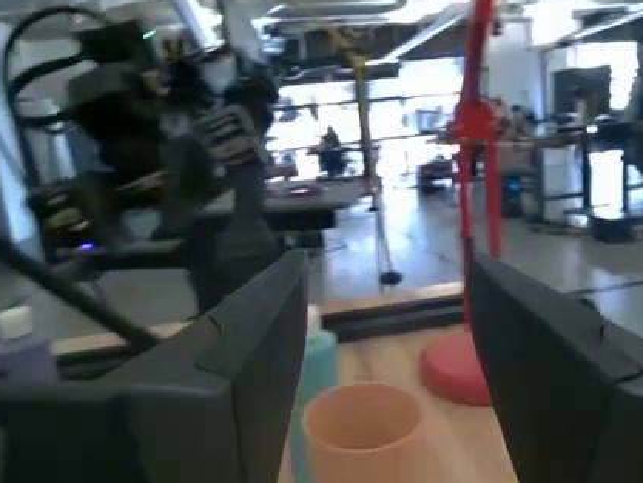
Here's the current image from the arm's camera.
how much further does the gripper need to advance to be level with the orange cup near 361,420 16.7 centimeters
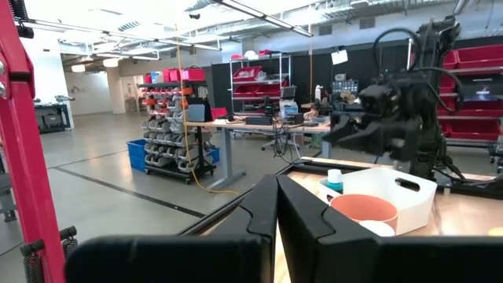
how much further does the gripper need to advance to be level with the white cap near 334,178 35.2 centimeters
